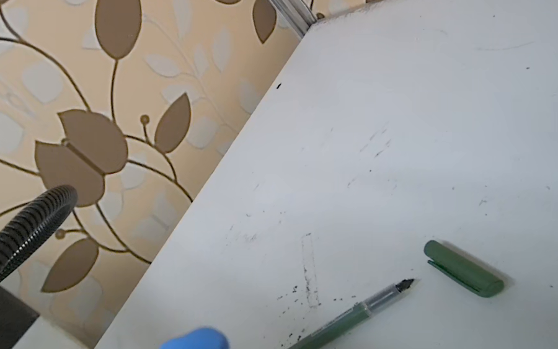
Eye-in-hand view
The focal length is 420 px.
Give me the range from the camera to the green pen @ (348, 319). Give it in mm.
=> 367
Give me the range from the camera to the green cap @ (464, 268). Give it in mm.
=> 335
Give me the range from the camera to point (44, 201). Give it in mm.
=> 173
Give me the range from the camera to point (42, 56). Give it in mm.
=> 594
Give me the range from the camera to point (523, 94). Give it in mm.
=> 412
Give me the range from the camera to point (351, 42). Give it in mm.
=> 668
